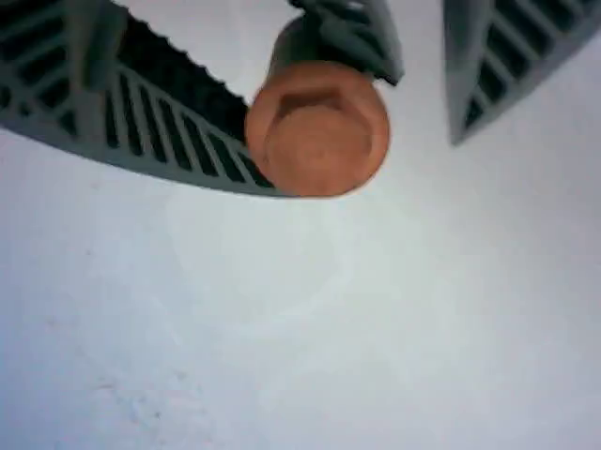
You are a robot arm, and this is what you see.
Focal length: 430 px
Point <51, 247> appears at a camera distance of 240 millimeters.
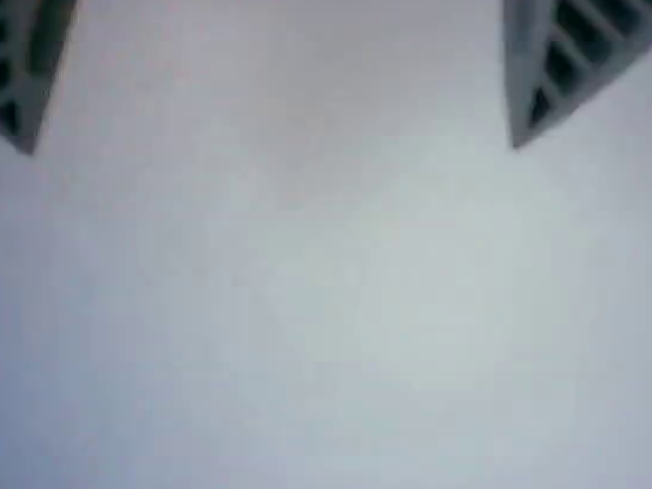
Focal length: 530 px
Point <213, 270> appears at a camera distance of 168 millimeters.
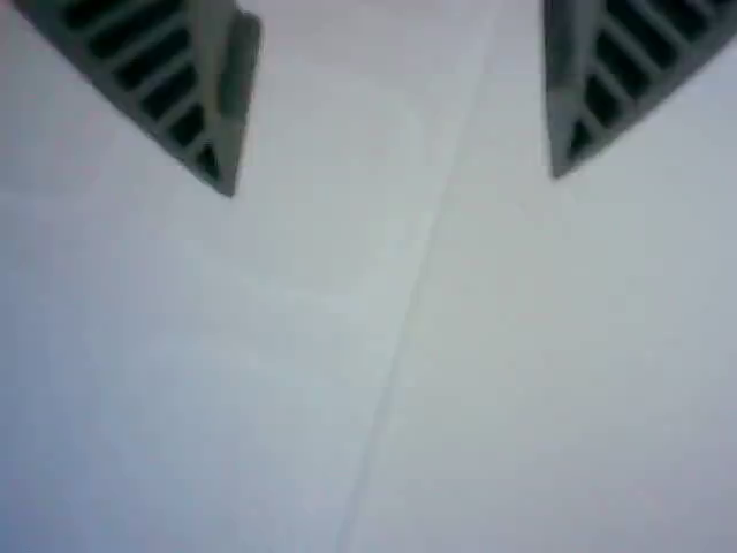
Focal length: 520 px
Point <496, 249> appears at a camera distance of 261 millimeters.
